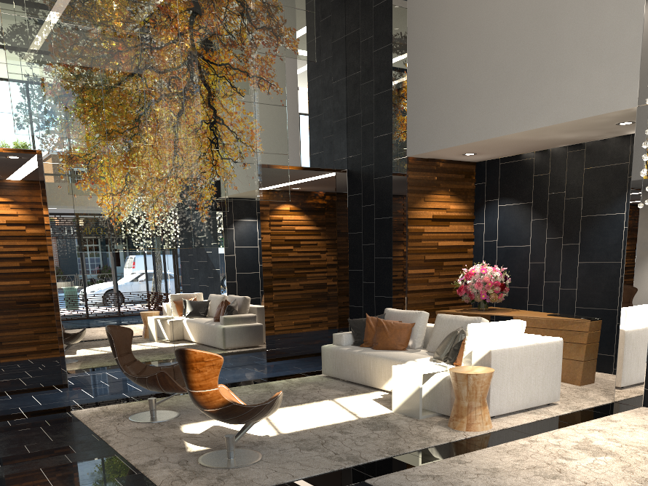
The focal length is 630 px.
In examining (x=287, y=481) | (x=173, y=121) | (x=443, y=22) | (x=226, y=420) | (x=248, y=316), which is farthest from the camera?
(x=248, y=316)

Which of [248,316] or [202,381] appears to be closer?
[202,381]

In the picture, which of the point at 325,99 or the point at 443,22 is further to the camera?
the point at 325,99

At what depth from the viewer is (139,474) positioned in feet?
14.1

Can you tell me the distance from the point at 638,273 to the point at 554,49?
248cm

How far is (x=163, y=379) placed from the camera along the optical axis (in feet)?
18.6

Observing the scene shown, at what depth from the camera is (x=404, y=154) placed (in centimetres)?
899

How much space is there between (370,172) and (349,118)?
971 millimetres

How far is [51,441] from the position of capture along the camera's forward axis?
17.2 ft

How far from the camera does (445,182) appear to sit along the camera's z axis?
9318mm

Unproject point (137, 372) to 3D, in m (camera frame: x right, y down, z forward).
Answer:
(-1.84, 1.25, 6.06)

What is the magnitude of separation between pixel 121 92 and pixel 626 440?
6.09 m

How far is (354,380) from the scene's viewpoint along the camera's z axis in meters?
7.33

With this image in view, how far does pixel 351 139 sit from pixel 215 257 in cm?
281

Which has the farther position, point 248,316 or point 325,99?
point 325,99

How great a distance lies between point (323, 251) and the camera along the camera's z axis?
13311 mm

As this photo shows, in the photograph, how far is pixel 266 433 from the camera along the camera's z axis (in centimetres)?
528

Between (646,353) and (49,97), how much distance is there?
6.45 metres

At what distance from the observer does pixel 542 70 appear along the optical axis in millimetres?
7179

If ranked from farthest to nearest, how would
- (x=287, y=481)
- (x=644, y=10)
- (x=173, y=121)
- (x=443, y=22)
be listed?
1. (x=443, y=22)
2. (x=173, y=121)
3. (x=644, y=10)
4. (x=287, y=481)

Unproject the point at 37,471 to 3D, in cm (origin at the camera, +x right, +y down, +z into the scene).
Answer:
(-215, 167, 442)

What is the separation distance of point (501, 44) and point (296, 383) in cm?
445

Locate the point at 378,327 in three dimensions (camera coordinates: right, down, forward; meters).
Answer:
(0.65, 1.00, 7.48)
